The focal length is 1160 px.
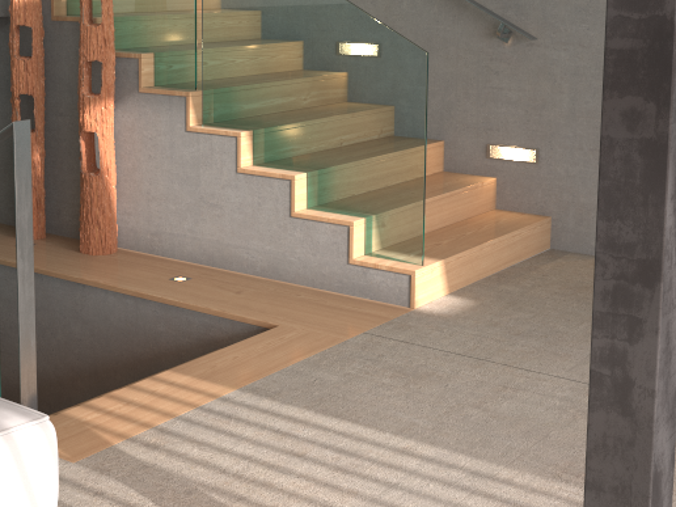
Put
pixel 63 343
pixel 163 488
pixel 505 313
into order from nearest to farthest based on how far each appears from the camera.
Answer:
1. pixel 163 488
2. pixel 505 313
3. pixel 63 343

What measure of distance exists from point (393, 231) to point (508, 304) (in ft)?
1.96

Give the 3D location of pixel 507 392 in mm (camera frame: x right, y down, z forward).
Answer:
(588, 478, 4174)

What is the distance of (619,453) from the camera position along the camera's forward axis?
2.16m

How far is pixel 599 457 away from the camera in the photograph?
2.18 metres

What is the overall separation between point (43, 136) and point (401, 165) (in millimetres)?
2152

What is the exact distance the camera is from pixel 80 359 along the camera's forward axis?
560 cm

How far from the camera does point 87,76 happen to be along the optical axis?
19.0ft

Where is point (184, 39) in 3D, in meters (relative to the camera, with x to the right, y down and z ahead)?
(-0.77, -1.07, 5.69)

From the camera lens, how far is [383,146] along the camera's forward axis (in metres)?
5.16

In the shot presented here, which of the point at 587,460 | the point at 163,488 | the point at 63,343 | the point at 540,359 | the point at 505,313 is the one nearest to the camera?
the point at 587,460

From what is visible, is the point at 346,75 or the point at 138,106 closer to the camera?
the point at 346,75

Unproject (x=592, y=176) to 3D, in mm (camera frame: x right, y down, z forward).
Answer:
(1306, -404, 6055)

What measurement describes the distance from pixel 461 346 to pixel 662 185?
8.80 ft

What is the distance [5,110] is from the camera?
6.41 m

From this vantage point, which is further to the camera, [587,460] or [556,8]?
[556,8]

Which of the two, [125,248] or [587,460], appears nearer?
[587,460]

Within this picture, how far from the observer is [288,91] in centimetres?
539

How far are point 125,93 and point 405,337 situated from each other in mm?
2107

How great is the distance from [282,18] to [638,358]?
3.55 m

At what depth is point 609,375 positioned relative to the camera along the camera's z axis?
2.14 m

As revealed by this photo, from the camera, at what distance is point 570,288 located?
5503 mm

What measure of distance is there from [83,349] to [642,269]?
3.95m
